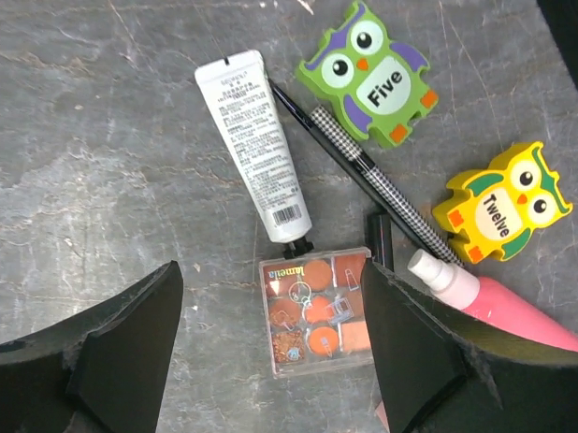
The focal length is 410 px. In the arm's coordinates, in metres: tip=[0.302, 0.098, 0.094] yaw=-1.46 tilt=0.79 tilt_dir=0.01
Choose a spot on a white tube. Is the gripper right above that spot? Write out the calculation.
White tube: at (232, 79)
Spot straight below the gripper: (258, 239)
Offset right in the picture ≈ -0.013 m
Offset up in the picture ≈ 0.088 m
Picture right, in the arm's axes = (cos(yaw), sin(yaw)) = (cos(-1.46), sin(-1.46)) = (0.111, -0.994)
Picture up, in the arm's axes = (-sin(yaw), cos(yaw)) = (0.994, 0.111)
Move = offset right × picture right + offset up × picture up = -0.013 × (0.111, -0.994) + 0.088 × (0.994, 0.111) = (0.086, 0.023) m
Target = tip + move = (0.302, 0.098) + (0.086, 0.023) = (0.388, 0.121) m
Length of the move = √(0.086² + 0.023²) = 0.089 m
Lined up (within 0.02 m)? 0.089 ≥ 0.02, so no
